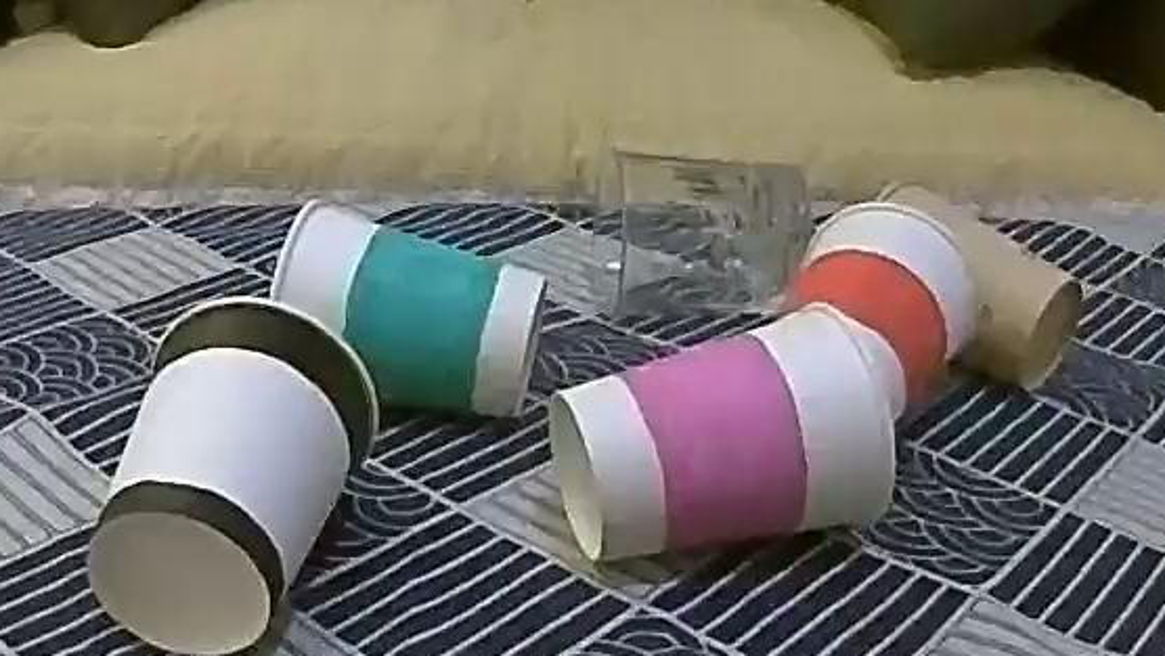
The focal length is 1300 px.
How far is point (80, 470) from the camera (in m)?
0.442
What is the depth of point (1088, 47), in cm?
115.9
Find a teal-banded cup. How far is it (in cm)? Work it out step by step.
Location: (438, 319)
Edges: (276, 275), (531, 363)
Apparent span = √((531 - 276)² + (363 - 275)²) = 270 px
Actual span ≈ 9.6 cm
Distance from the camera = focal length × actual span / apparent span = 1300 × 9.6 / 270 = 46.2 cm
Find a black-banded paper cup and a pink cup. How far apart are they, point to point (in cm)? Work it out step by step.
Black-banded paper cup: at (252, 432), depth ≈ 35.9 cm
Pink cup: at (763, 432), depth ≈ 37.8 cm
Offset across the image ≈ 14.7 cm
Depth offset = 37.8 - 35.9 = 1.9 cm
Straight-line distance = √(offset across the image² + depth offset²) = √(14.7² + 1.9²) = 14.8 cm
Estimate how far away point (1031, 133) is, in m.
1.004
